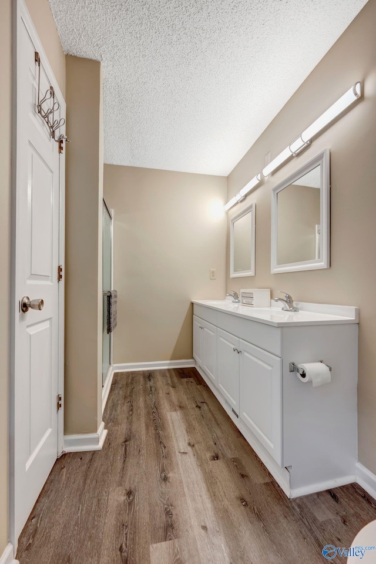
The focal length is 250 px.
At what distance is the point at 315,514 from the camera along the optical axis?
105 centimetres

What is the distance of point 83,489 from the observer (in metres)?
1.18

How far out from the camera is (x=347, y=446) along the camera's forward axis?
4.03ft

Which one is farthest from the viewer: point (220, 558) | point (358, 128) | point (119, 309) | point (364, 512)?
point (119, 309)

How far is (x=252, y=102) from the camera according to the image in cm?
188

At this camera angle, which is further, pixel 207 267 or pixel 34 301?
pixel 207 267

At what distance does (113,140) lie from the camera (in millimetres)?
2383

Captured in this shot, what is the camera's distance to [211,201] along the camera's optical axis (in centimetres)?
308

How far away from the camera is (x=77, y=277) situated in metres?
1.48

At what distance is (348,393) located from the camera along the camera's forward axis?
1239mm

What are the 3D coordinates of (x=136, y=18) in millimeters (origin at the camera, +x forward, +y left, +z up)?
(1327, 276, 1414)

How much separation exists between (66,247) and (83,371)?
75cm

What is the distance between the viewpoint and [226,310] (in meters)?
1.79

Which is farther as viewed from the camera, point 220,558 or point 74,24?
point 74,24

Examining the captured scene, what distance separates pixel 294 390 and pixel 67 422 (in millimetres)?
1294

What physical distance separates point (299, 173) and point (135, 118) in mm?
1426

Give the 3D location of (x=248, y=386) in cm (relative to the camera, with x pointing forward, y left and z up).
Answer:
(147, -36, -62)

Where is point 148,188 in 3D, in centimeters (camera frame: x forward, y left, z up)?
(289, 46, 110)

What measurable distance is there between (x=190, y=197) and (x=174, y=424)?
2.40 metres

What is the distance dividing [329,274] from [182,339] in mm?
1881

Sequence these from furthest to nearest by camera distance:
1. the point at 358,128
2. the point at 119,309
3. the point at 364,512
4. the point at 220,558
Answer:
the point at 119,309, the point at 358,128, the point at 364,512, the point at 220,558

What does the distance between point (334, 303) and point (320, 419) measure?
23.9 inches

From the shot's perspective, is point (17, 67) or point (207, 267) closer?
point (17, 67)
